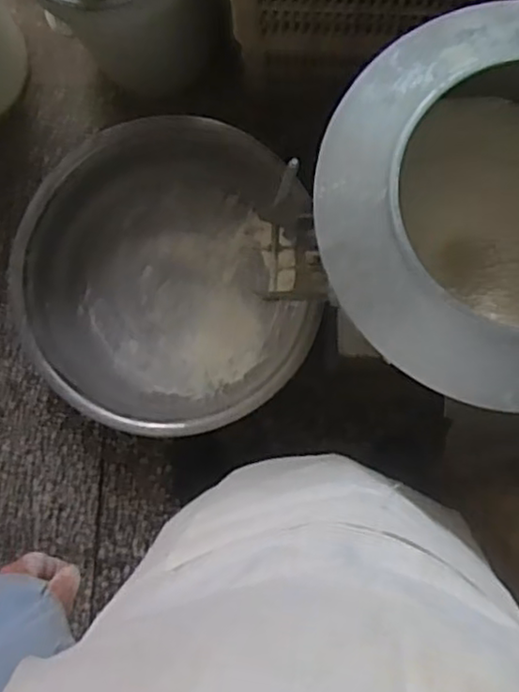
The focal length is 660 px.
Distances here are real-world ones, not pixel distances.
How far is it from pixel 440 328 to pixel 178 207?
0.829m

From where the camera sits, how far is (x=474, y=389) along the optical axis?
56.7cm

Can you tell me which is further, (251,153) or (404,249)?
(251,153)

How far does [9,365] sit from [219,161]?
0.584 meters

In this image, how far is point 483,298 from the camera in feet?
2.457

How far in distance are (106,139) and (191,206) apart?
0.671 ft

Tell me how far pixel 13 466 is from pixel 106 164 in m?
0.619

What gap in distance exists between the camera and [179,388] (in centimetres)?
127.1

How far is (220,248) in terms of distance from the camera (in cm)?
130.4

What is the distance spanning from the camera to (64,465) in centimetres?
132.0

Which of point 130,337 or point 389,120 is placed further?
point 130,337

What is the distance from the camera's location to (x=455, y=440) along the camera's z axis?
122.4 centimetres

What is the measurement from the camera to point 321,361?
1.273 m

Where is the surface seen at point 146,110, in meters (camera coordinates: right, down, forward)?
(-0.232, -0.485, 1.329)

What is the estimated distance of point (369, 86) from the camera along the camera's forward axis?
57.1cm

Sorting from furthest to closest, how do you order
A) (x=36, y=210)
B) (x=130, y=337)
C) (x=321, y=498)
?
(x=130, y=337) → (x=36, y=210) → (x=321, y=498)

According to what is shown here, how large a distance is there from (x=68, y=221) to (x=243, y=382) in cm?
44.5

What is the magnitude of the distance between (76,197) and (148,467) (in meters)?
0.532

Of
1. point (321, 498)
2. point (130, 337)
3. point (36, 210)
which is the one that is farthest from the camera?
point (130, 337)

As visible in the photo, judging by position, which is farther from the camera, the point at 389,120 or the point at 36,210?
the point at 36,210

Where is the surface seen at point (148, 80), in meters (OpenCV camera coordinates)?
(-0.218, -0.524, 1.268)

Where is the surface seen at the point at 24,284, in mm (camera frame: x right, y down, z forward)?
(-421, -110, 1175)

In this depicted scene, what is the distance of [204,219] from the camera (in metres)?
1.295
